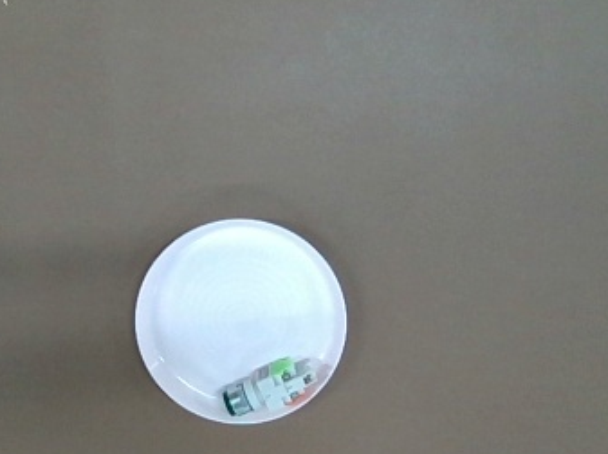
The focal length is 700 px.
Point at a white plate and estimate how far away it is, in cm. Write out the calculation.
Pixel: (240, 296)
Opposite edges: (136, 321), (345, 321)
Apparent size = 345 - 136 = 209 px
Actual size: about 18.4 cm
Depth = focal length * actual size / apparent size = 700 * 18.4 / 209 = 61.6 cm
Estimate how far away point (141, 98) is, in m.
0.598
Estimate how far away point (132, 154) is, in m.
0.606
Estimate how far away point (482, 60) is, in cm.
58.7
